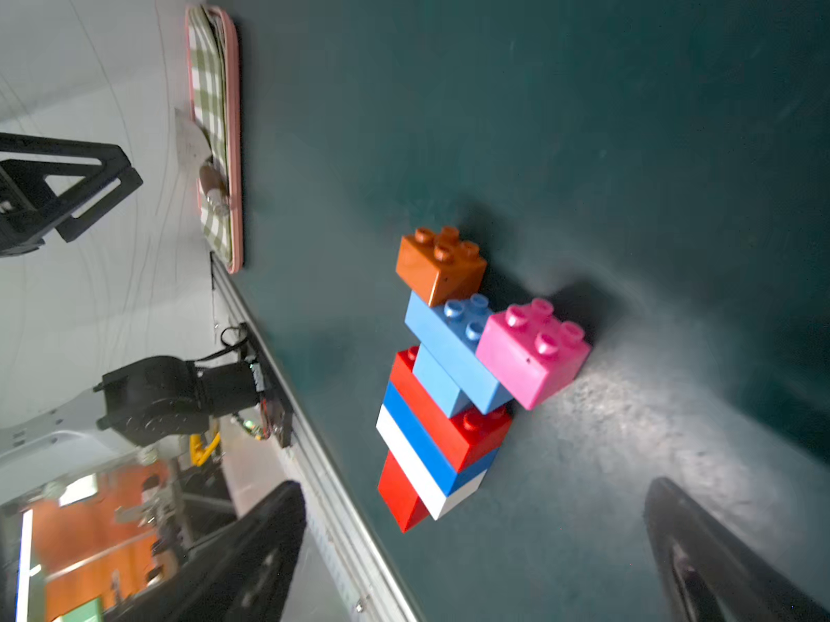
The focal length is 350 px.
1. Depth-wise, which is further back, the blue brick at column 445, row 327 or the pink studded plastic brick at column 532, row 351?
The blue brick.
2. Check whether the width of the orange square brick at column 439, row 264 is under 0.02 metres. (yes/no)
No.
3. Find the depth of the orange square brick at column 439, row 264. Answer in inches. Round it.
6 inches.
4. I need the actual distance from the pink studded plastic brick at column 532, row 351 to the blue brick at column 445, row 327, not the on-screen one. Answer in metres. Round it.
0.05 metres.
